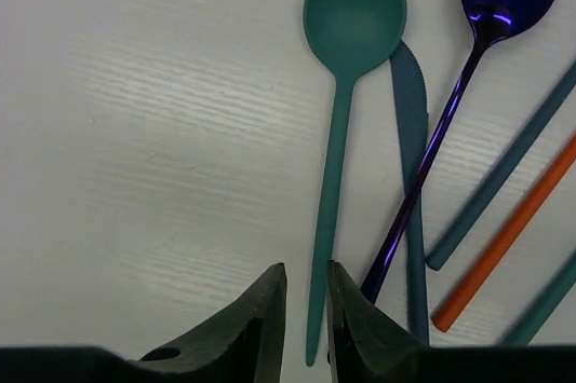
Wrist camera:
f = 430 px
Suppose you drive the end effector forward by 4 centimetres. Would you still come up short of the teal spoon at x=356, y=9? yes
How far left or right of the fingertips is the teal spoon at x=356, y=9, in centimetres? right by 2.0 centimetres
